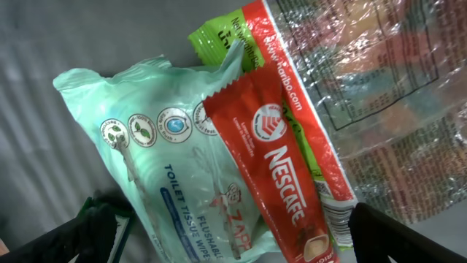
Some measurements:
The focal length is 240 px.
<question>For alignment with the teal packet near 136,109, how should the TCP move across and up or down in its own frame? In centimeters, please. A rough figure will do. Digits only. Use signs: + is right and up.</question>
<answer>[-4, 4]</answer>
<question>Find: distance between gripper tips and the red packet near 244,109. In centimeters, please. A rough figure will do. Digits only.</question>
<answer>4</answer>
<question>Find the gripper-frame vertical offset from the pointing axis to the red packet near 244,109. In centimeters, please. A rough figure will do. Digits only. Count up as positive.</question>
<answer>4</answer>
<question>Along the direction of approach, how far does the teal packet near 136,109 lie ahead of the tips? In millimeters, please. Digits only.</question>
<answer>16</answer>
